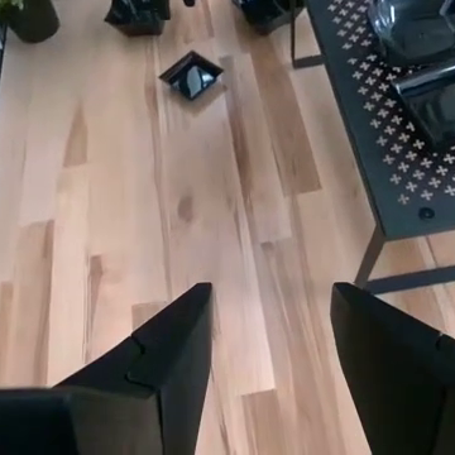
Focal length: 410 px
(1) Does reaching the square glossy black mini plate near (454, 103) mean moving the hand left or right?
Solution: Right
(2) How far does the hand need to go straight ahead to be even with the square glossy black mini plate near (454, 103)? Round it.
Solution: 0.20 m
(3) camera view, up or down, to get the fingers pointed at the square glossy black mini plate near (454, 103)
Solution: Up
